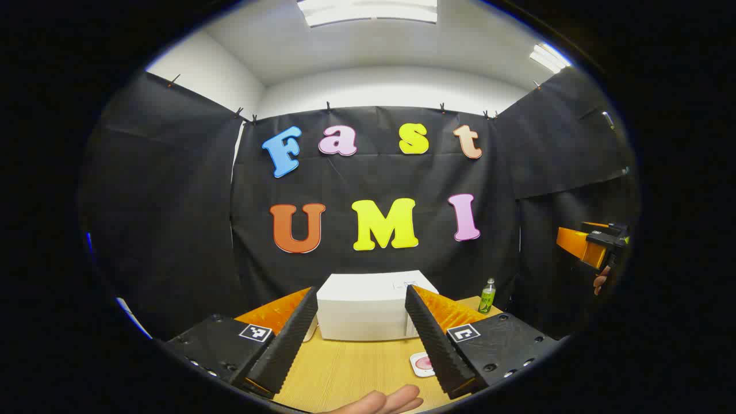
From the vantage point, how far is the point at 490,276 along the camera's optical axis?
33.86 inches

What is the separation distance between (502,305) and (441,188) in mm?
1016

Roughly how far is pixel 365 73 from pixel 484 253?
232.2cm

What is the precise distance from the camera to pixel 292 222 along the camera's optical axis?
2.996 feet

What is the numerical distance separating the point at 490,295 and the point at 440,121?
1.162m

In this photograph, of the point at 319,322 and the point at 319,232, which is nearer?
the point at 319,322

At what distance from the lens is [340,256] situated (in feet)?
2.986

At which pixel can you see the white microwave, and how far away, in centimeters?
(368,307), 48.8 centimeters

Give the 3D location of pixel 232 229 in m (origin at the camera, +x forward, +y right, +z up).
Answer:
(0.834, -0.749, -0.126)

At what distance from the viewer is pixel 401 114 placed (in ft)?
3.337

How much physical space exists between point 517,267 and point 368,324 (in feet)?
3.434

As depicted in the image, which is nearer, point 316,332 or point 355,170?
point 316,332

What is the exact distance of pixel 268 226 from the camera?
888 millimetres

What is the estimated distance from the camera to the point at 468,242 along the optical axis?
2.956 ft

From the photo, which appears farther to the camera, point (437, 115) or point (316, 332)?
point (437, 115)

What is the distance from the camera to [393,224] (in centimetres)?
94.3

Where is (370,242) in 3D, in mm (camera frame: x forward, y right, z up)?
(929, 26, -189)

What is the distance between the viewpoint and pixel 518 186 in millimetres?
865
